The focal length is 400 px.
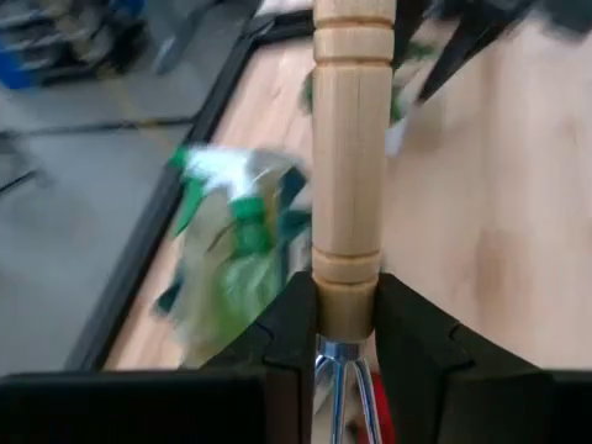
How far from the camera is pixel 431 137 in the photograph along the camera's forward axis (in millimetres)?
479

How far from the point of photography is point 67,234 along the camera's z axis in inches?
81.02

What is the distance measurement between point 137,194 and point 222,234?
1.87 metres

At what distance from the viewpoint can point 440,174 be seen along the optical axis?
0.45 metres

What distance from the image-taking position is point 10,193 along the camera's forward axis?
249.7 cm

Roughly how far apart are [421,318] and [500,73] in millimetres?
526

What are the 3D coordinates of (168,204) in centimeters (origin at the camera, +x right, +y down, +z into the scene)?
(-17.5, -2.4, 55.5)

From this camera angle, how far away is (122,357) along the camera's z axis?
1.512 ft

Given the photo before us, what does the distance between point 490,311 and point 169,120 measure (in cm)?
229.9

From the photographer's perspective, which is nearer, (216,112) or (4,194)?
(216,112)

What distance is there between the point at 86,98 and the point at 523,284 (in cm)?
320.1

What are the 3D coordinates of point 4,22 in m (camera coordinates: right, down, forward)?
(-2.080, -1.422, 2.907)

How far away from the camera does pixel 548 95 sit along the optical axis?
0.45 metres

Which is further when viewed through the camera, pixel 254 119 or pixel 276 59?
pixel 276 59

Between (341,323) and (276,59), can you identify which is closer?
(341,323)

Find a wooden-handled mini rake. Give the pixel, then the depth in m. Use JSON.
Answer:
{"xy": [348, 160], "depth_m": 0.086}

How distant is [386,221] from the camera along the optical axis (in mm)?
437

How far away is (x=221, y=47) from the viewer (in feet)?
8.59
